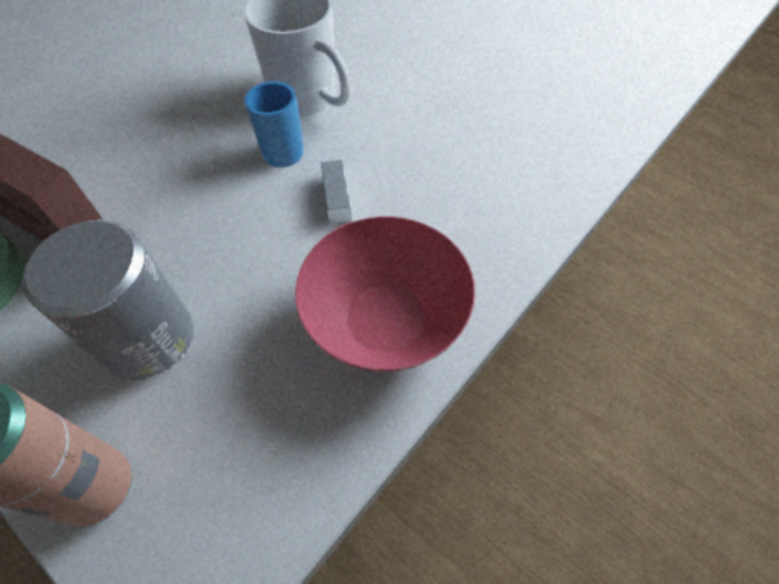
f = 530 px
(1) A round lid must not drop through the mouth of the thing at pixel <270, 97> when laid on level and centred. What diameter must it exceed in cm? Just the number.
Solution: 3.9
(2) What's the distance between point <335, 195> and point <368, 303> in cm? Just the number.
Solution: 11.0
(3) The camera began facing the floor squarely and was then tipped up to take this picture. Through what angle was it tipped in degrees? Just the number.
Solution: 31
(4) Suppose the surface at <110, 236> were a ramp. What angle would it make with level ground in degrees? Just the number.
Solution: 0
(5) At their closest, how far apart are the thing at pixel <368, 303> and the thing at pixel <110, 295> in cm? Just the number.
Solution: 8.9
